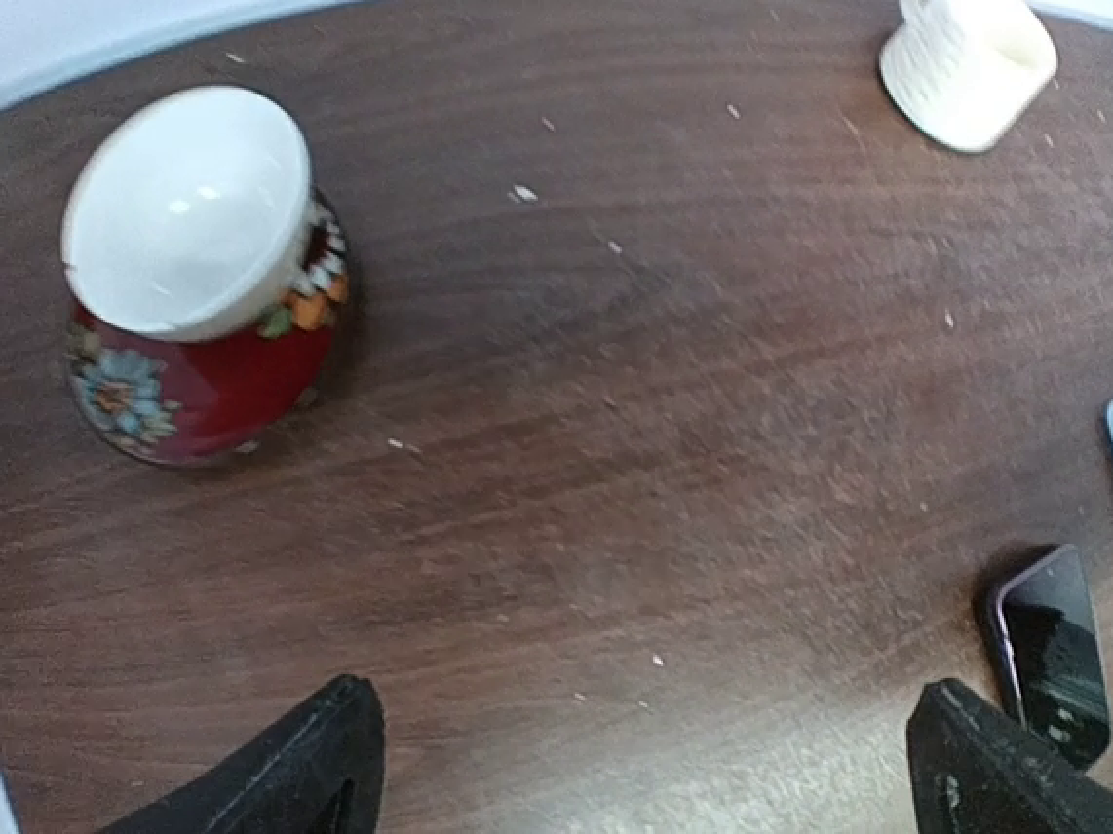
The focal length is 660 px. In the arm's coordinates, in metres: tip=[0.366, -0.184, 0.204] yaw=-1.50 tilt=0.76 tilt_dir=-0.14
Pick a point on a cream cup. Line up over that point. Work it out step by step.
Cream cup: pixel (969, 57)
Spot straight below the gripper: (562, 641)
Offset right in the picture ~ 0.222 m
Offset up in the picture ~ 0.315 m
Picture right, in the arm's axes = (cos(yaw), sin(yaw)) = (cos(-1.50), sin(-1.50)) = (0.071, -0.997)
Picture up, in the arm's axes = (-sin(yaw), cos(yaw)) = (0.997, 0.071)
Move = offset right * picture right + offset up * picture up = 0.222 * (0.071, -0.997) + 0.315 * (0.997, 0.071) = (0.330, -0.199) m
Target = tip + move = (0.366, -0.184) + (0.330, -0.199) = (0.696, -0.383) m
Length of the move = sqrt(0.330**2 + (-0.199)**2) = 0.385 m
Lined up to begin with (within 0.02 m)? 0.385 >= 0.02, so no
